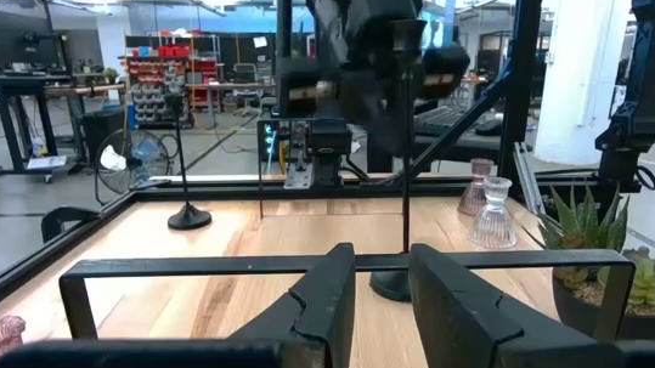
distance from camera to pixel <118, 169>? Roughly 2704 millimetres.
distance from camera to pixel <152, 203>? Roughly 626 millimetres.
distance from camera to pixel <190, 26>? Roughly 3735 millimetres.
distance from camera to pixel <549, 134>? Roughly 3176 millimetres.
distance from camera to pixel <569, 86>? Roughly 3016 millimetres.
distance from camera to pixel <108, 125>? Roughly 2939 millimetres.
